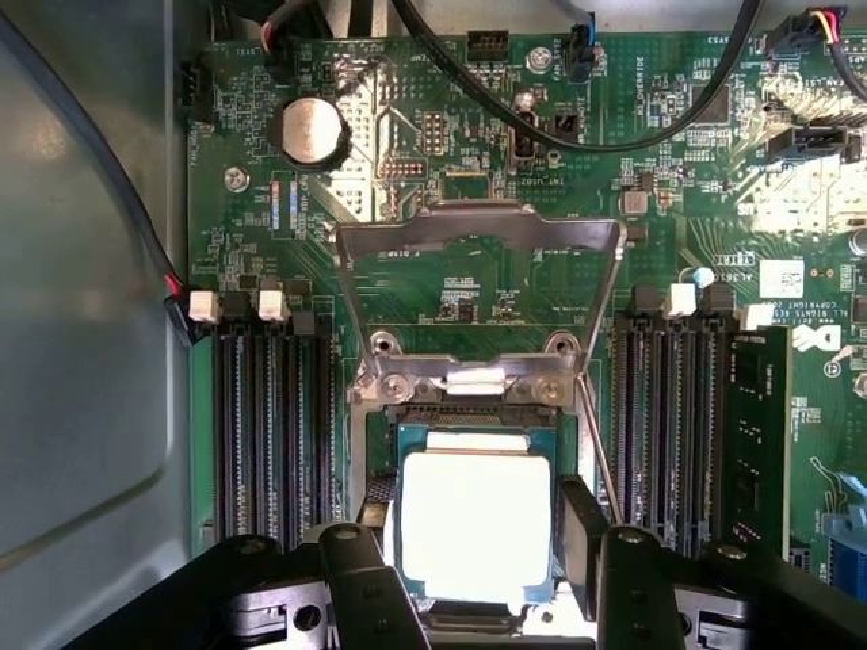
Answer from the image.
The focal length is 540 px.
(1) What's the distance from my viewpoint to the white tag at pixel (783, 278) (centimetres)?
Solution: 16.2 cm.
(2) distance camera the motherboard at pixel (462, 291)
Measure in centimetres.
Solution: 16.7 cm.
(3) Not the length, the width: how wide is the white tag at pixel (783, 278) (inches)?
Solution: 0.5 in.
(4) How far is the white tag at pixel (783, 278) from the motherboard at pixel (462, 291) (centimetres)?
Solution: 9.8 cm.
